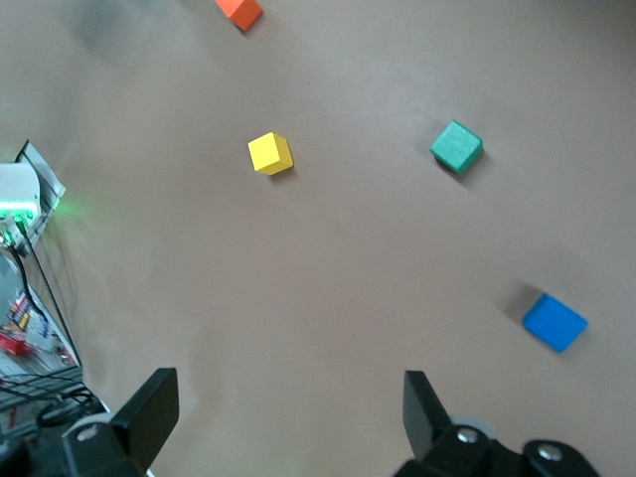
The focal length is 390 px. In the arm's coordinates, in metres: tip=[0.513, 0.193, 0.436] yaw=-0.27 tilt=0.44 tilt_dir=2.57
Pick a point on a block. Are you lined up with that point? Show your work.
Block: at (458, 146)
Spot straight below the gripper: (432, 282)
Offset right in the picture ≈ 0.042 m
Offset up in the picture ≈ 0.185 m
Picture right, in the arm's axes = (cos(yaw), sin(yaw)) = (cos(-0.27), sin(-0.27)) = (0.964, -0.267)
Picture up, in the arm's axes = (-sin(yaw), cos(yaw)) = (0.267, 0.964)
Move = offset right × picture right + offset up × picture up = 0.042 × (0.964, -0.267) + 0.185 × (0.267, 0.964) = (0.090, 0.167) m
Goal = tip + move = (0.513, 0.193) + (0.090, 0.167) = (0.603, 0.360) m
Length of the move = √(0.090² + 0.167²) = 0.190 m
Lined up (within 0.02 m)? 0.190 ≥ 0.02, so no
